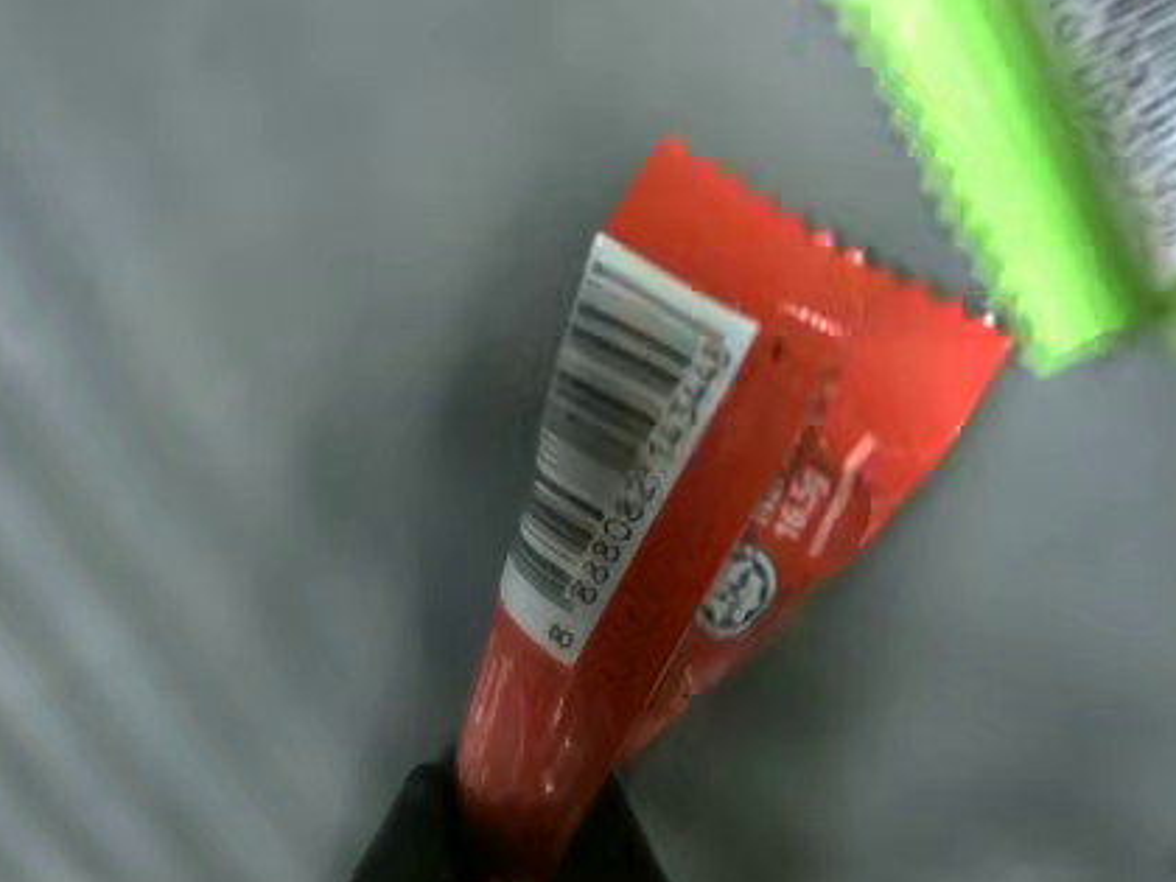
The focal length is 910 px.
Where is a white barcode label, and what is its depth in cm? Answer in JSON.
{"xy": [653, 354], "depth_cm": 8.0}
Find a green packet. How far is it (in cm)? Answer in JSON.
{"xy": [1157, 119], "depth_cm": 6.2}
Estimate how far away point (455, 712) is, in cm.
9.6
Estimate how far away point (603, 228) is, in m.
0.080
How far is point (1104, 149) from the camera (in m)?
0.065
